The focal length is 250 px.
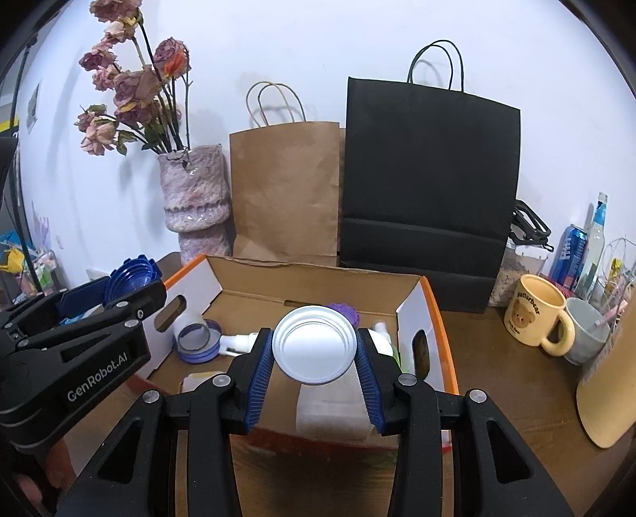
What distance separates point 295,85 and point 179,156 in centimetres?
23.0

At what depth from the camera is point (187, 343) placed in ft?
0.822

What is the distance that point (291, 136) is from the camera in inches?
13.16

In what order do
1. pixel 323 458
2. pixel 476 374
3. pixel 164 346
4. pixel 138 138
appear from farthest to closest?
1. pixel 138 138
2. pixel 164 346
3. pixel 476 374
4. pixel 323 458

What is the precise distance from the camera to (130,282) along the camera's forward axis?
0.148 meters

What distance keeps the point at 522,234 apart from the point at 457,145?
0.170 m

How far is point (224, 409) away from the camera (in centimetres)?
6.4

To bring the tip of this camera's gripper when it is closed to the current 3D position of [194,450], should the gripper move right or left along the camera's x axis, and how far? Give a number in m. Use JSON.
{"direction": "left", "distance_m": 0.031}

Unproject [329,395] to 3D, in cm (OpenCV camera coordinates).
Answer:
(1.2, 10.2, 18.0)

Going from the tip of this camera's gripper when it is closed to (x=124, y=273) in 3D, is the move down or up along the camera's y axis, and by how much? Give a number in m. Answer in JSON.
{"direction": "up", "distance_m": 0.034}

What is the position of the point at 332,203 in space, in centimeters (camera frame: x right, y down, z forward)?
(2.6, -10.0, 36.1)

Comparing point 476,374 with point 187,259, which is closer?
point 476,374

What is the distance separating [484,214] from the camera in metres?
0.267

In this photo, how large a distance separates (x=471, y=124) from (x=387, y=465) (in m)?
0.377

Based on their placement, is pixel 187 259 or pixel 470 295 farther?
pixel 187 259

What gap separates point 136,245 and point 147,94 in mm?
527

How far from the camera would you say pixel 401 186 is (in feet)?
0.944

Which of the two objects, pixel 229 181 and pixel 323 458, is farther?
pixel 229 181

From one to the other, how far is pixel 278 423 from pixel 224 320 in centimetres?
17.5

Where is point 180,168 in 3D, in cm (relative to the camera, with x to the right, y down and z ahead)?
(-21.7, -16.4, 32.8)

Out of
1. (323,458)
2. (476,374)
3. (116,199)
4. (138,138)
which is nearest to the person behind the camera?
(323,458)

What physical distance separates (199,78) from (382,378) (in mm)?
575

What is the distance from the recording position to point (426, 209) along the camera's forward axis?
0.956 feet

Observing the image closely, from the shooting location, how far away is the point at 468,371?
23.2cm

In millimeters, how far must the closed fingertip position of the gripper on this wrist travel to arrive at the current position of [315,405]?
81

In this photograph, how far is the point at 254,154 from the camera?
1.207 feet

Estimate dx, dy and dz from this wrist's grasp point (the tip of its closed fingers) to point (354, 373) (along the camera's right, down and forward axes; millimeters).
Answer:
(35, 56, 74)
